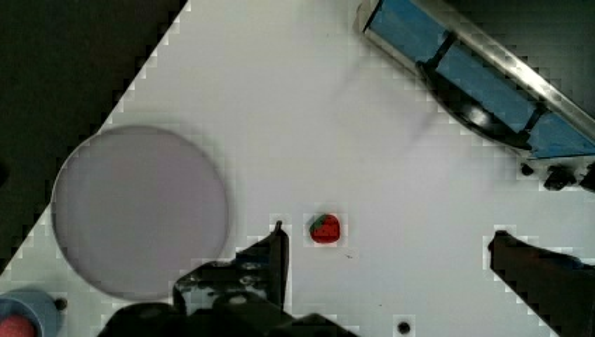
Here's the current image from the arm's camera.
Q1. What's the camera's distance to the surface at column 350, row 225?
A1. About 60.1 centimetres.

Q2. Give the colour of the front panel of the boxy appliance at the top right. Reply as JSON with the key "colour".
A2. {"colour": "blue"}

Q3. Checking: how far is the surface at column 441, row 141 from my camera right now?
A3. About 60.9 centimetres.

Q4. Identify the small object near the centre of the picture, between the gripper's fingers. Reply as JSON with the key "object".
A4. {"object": "toy strawberry"}

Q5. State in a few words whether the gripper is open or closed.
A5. It is open

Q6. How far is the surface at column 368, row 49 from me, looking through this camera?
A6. About 61.2 centimetres.

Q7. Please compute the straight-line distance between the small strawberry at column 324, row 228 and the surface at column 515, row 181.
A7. About 27.7 centimetres.

